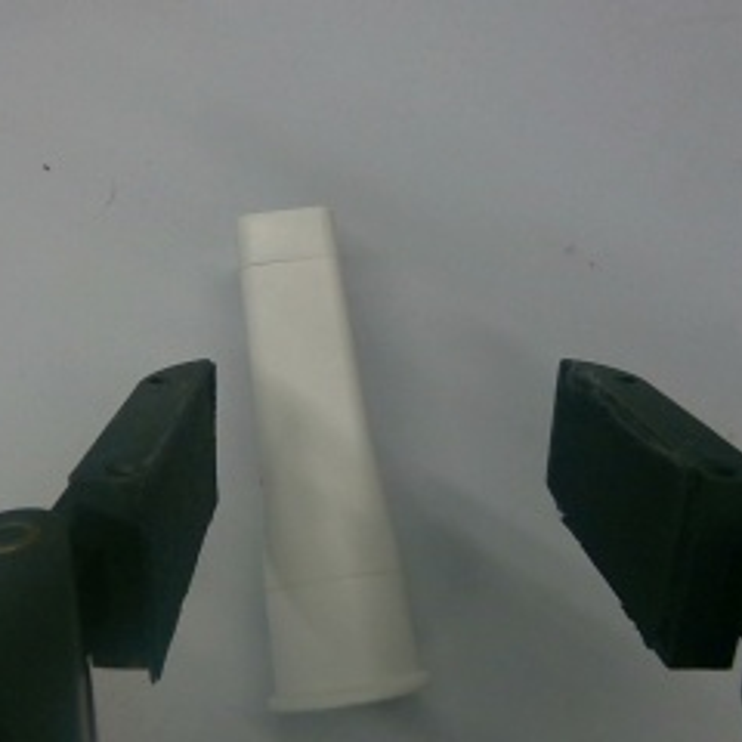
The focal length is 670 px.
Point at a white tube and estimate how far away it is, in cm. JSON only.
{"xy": [344, 656], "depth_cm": 10.0}
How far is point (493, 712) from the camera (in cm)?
12.1
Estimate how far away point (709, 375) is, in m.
0.142
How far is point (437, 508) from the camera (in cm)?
13.2
